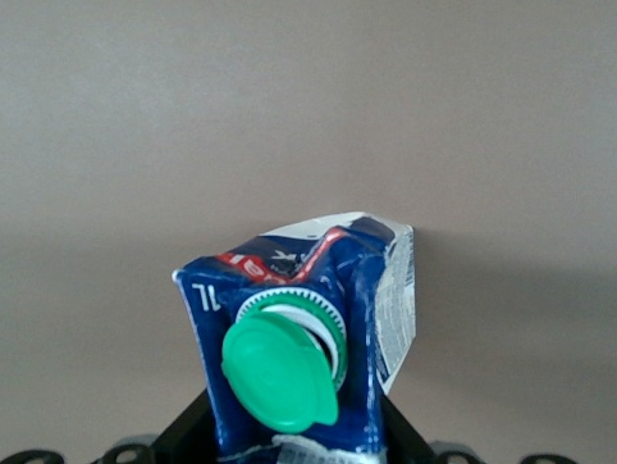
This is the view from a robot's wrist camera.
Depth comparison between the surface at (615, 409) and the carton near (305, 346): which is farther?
The surface at (615, 409).
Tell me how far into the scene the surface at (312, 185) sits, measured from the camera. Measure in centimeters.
31.8 centimeters.
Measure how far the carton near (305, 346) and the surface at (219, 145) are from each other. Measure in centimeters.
22.9 centimeters.
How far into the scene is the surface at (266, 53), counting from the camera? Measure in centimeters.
31.3 centimeters.
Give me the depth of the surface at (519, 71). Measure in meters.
0.287 meters.
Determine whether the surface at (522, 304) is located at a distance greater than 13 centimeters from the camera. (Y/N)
Y.
